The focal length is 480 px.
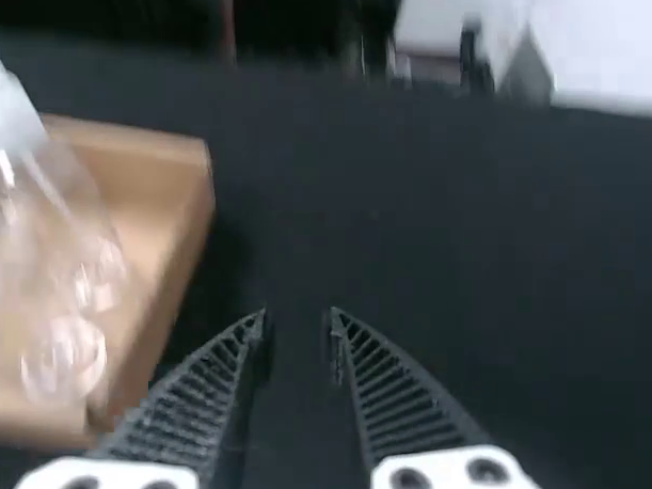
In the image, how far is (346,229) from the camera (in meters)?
0.283

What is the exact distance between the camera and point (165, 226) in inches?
11.13

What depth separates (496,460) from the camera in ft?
0.254

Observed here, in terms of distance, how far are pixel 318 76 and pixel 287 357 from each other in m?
0.224

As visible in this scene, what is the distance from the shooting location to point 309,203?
292mm

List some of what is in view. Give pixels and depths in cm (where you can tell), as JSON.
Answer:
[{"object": "bottle", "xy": [50, 278]}, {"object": "box", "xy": [157, 213], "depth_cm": 28.6}]

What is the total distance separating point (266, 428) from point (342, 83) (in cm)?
25.2

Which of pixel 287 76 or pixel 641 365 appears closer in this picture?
pixel 641 365

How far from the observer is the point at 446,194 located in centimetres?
30.3

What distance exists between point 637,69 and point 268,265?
2.470 feet

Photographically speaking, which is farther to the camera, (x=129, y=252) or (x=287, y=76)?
(x=287, y=76)

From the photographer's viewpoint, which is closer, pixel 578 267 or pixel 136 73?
pixel 578 267

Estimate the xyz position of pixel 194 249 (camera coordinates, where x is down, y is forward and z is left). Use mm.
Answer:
(3, 263, 72)

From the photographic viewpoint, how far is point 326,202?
0.293 metres

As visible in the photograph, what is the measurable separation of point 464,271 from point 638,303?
0.096 metres

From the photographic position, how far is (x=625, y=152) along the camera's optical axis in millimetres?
337

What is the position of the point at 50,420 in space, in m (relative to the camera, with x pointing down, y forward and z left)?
(0.068, 0.188, 0.107)

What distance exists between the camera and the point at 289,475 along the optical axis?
0.685ft
